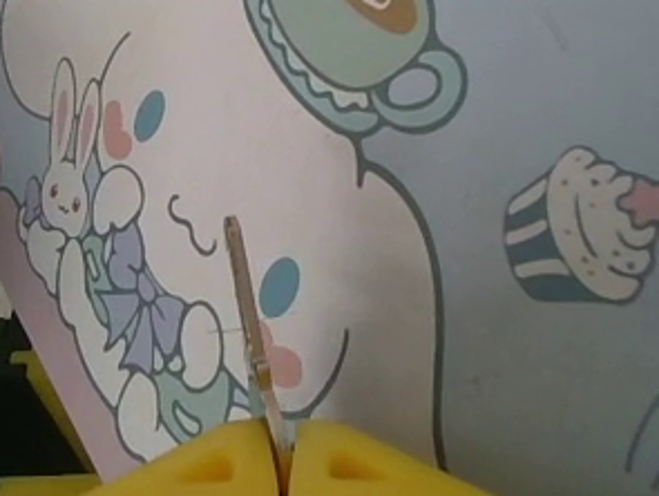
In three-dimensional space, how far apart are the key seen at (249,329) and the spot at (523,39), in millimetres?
46

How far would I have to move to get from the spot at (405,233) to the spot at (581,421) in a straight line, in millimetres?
26

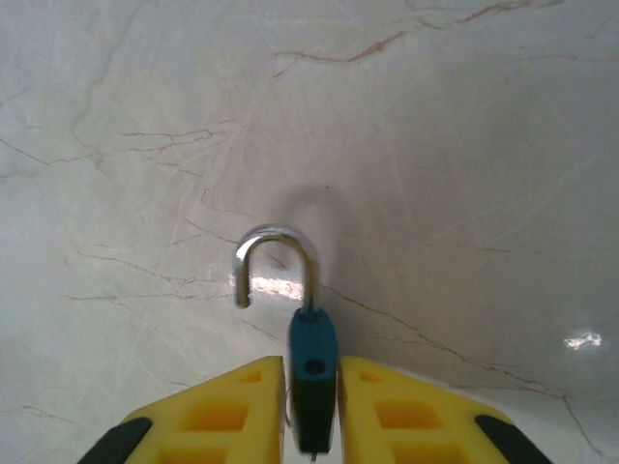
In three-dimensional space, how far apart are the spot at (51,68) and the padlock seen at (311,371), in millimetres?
116

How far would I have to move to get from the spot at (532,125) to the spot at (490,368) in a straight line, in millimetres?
56

